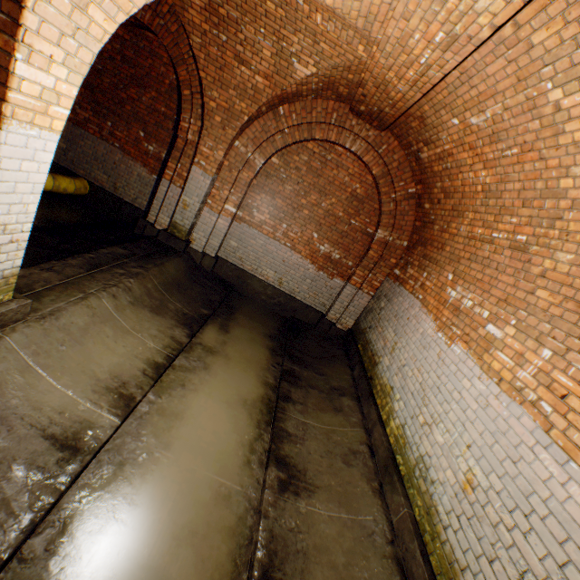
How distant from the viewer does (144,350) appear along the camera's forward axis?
3.91 metres

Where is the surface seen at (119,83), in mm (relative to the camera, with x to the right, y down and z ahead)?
(-3923, -4735, 6660)

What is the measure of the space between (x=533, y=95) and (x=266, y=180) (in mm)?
5091

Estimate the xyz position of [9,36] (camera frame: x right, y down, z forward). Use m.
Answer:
(-1.68, -1.52, 1.74)

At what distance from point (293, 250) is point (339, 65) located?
12.6 ft

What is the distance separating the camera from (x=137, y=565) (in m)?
2.19

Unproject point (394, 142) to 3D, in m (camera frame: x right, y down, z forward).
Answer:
(2.16, -3.04, 6.00)

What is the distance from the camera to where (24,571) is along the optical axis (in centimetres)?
189

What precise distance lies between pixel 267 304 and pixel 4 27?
20.8 feet

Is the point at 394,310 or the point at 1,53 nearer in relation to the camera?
the point at 1,53

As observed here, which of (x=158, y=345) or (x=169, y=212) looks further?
(x=169, y=212)

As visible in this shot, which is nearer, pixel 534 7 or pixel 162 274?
pixel 534 7

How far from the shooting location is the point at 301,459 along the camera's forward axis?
144 inches

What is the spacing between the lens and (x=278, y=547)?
8.70 ft

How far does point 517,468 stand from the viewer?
2369 millimetres

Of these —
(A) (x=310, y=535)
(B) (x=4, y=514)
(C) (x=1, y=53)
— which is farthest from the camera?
(A) (x=310, y=535)

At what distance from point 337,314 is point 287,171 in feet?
12.1

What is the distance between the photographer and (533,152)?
2867 millimetres

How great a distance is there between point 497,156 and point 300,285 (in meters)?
4.91

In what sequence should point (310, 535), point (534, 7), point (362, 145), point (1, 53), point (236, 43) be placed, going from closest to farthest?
point (1, 53) < point (534, 7) < point (310, 535) < point (236, 43) < point (362, 145)

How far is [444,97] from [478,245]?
196cm

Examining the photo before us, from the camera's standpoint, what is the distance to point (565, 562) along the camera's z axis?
185 cm

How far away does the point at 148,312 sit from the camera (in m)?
4.53
